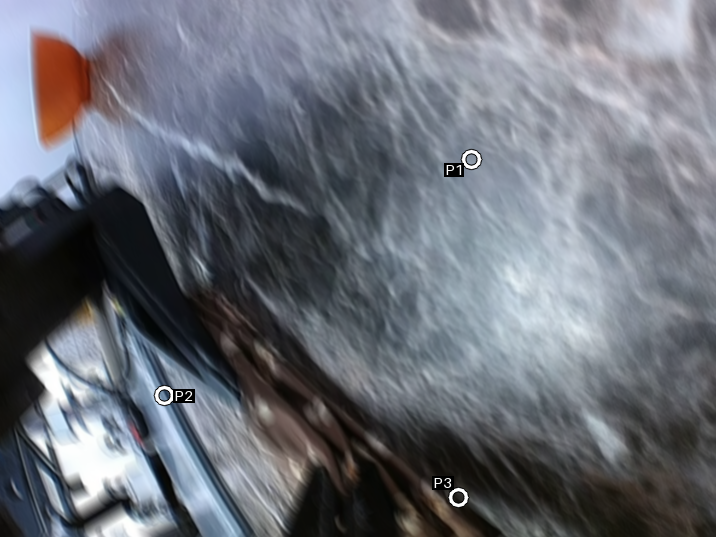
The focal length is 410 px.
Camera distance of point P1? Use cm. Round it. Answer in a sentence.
I'd estimate 5 centimeters.

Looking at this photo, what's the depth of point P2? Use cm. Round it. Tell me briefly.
About 33 centimeters.

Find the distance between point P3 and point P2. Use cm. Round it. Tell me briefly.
Straight line: 33 centimeters.

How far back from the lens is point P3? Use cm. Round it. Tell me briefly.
Around 7 centimeters.

